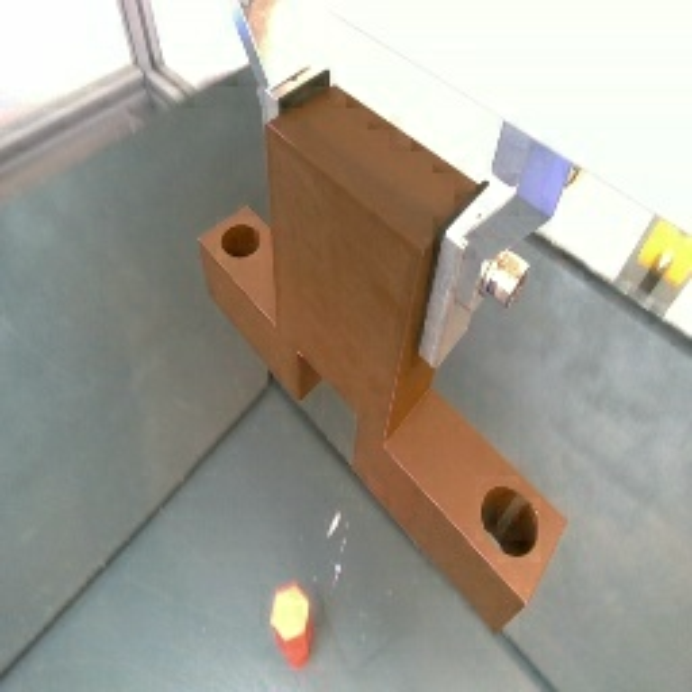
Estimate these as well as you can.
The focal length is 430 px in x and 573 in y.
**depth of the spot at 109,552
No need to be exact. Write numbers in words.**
thirty-four centimetres

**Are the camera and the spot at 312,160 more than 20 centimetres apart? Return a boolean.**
false

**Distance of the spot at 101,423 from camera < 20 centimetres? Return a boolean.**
false

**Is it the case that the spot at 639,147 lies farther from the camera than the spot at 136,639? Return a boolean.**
false

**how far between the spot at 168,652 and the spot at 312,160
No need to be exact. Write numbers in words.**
thirty-one centimetres

